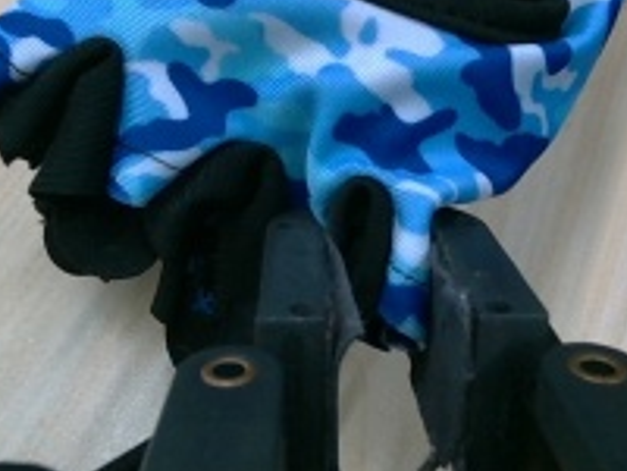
the point at (x=572, y=287) vs the point at (x=503, y=10) nearer: point at (x=503, y=10)
viewer distance to the point at (x=246, y=174) (millimeters): 93
the point at (x=242, y=80) z-depth (millimeters): 89
3D distance between the point at (x=177, y=167) and the point at (x=405, y=243) (millimeters): 32
